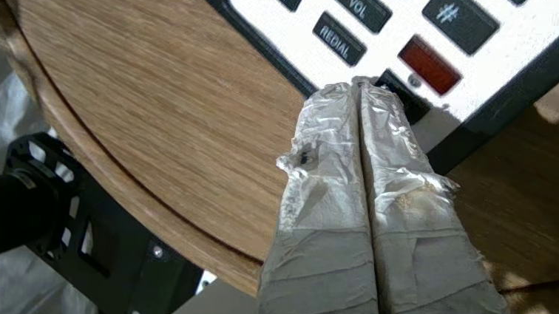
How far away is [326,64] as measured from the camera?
0.121 meters

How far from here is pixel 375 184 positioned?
0.305 feet

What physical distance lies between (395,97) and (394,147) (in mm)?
18

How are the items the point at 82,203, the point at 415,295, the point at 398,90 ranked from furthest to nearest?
1. the point at 82,203
2. the point at 398,90
3. the point at 415,295

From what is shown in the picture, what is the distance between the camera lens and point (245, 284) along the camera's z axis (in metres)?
0.231

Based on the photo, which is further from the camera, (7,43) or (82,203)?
(82,203)

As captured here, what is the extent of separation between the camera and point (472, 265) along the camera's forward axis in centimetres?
7.9

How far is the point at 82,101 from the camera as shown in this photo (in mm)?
255

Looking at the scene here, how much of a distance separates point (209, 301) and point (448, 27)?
38.8 centimetres

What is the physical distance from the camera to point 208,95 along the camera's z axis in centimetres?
20.0

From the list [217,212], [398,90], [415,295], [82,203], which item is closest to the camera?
[415,295]

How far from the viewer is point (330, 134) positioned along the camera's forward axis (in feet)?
0.339

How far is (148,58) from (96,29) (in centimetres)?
3.3

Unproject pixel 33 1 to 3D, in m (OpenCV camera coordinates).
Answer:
(-0.123, -0.078, 0.242)

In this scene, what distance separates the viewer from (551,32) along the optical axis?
0.283 feet

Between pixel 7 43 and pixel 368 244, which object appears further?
pixel 7 43

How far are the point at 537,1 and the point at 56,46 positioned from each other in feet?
0.759

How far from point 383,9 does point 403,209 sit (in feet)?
0.151

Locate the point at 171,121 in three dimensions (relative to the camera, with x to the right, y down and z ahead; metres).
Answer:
(-0.049, -0.016, 0.221)

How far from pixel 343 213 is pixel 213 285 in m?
0.389

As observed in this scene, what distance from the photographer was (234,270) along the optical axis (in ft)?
0.764

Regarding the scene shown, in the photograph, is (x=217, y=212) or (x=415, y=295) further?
(x=217, y=212)

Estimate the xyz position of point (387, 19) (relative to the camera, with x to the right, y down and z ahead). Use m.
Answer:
(0.024, -0.031, 0.105)
